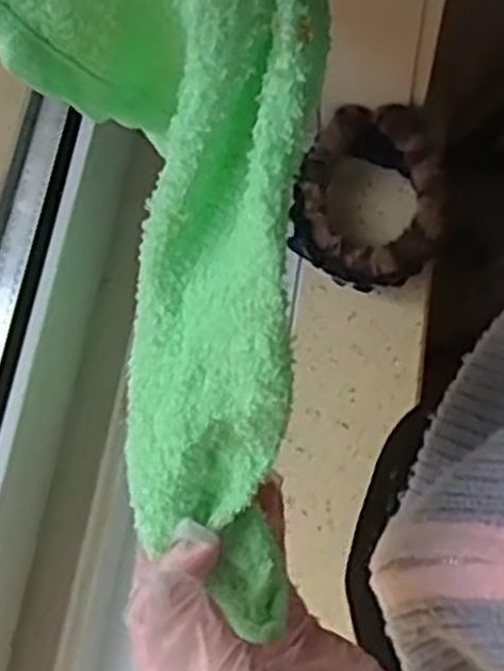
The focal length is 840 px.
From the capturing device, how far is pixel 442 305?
1.428m

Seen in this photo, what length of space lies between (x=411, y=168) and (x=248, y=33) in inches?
22.07

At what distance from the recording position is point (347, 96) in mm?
771

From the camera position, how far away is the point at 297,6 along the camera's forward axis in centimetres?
21.2

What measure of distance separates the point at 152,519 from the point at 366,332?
50.9 cm

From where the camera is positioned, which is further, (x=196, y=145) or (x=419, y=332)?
(x=419, y=332)

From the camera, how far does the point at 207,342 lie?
28.0 centimetres

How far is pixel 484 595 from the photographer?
360mm

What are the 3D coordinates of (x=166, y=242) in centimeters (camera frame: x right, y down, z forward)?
(-2.7, -3.0, 27.2)

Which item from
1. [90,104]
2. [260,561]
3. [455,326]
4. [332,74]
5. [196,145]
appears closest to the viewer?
[196,145]

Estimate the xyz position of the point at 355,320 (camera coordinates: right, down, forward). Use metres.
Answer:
(0.099, -0.015, 0.803)

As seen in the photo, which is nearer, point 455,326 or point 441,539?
point 441,539

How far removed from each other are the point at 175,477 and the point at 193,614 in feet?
0.141

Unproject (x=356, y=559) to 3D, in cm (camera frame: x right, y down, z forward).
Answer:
(7.4, 15.3, 61.6)

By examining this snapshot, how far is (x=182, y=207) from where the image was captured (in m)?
0.261

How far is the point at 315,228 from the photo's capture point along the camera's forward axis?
0.772 m

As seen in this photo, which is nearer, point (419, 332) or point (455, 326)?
point (419, 332)

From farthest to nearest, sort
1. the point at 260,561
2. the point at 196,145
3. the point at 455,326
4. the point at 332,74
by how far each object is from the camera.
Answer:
1. the point at 455,326
2. the point at 332,74
3. the point at 260,561
4. the point at 196,145

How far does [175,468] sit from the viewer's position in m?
0.301

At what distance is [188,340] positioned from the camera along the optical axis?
0.285 m

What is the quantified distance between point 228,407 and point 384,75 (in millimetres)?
535

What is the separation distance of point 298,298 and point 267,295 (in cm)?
55.5
